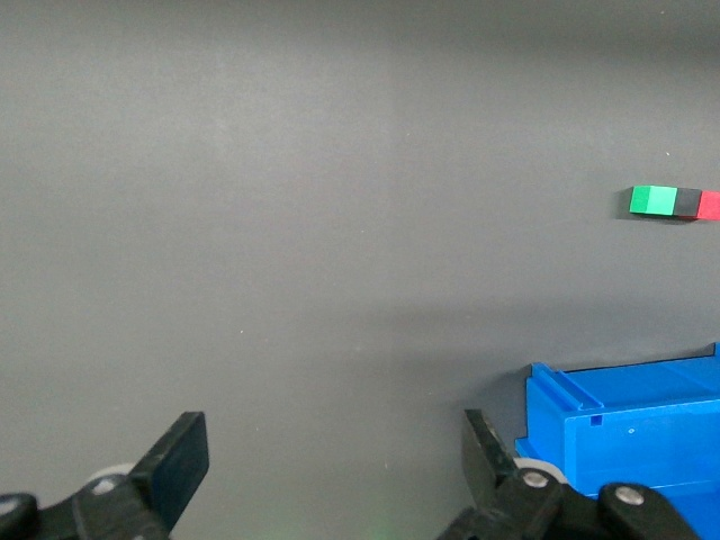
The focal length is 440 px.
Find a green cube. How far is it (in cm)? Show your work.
Location: (650, 199)
Edge pixels: (652, 214), (654, 186)
Size in pixels = √((654 − 652)² + (214 − 186)²) = 28 px
True size ≈ 3.5 cm
Depth = focal length × true size / size in pixels = 440 × 3.5 / 28 = 55.0 cm
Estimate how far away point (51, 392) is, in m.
0.591
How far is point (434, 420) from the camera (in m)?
0.626
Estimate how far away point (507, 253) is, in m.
0.586
